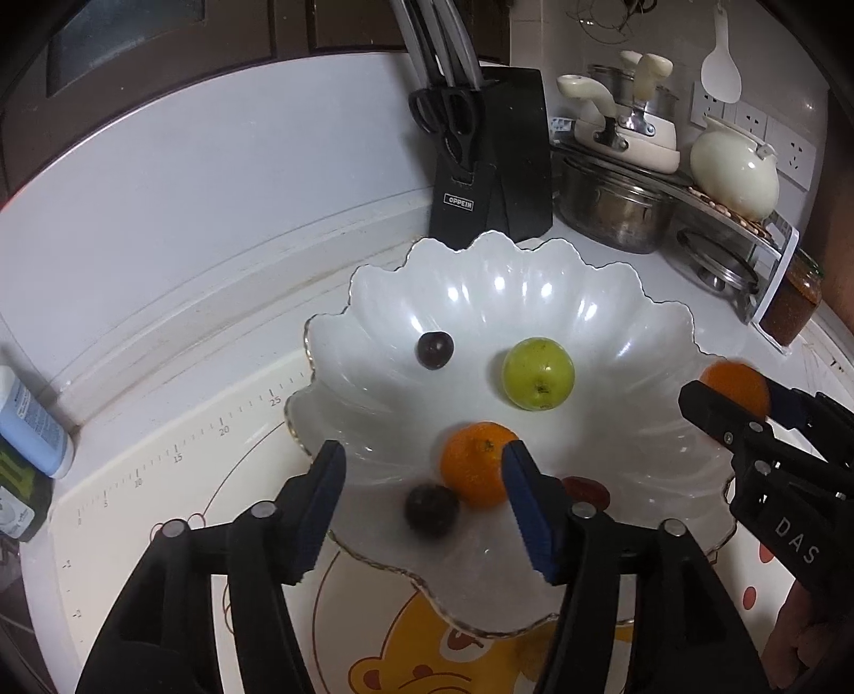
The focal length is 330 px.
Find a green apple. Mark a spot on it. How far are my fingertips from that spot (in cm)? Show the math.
Where the fingertips would meet: pixel (422, 448), depth: about 13.1 cm
Green apple: pixel (538, 374), depth: about 18.9 cm
Ahead = object depth - fingertip depth = 18.9 - 13.1 = 5.8 cm
Right of the fingertips: about 6.9 cm
Down from the fingertips: about -2.8 cm
Distance = sqrt(ahead^2 + right^2 + down^2) = sqrt(5.8^2 + 6.9^2 + (-2.8)^2) = 9.4 cm
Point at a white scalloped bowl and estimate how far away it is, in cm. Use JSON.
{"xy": [621, 432], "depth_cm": 20.1}
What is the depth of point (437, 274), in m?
0.257
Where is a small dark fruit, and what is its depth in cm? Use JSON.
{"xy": [431, 509], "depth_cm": 15.2}
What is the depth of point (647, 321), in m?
0.225
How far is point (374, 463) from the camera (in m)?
0.176
